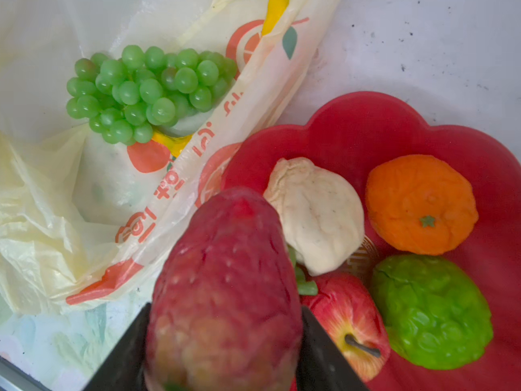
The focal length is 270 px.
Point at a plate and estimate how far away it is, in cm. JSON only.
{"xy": [389, 115], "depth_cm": 20.1}
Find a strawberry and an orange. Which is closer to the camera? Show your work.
Strawberry: at (224, 270), depth ≈ 8.1 cm
Orange: at (419, 204), depth ≈ 18.1 cm
Depths: 8.1 < 18.1
Closer: strawberry
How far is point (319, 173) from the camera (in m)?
0.192
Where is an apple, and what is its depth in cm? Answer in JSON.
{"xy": [342, 312], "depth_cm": 17.6}
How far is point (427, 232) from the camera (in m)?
0.185
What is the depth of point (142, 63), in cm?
22.7
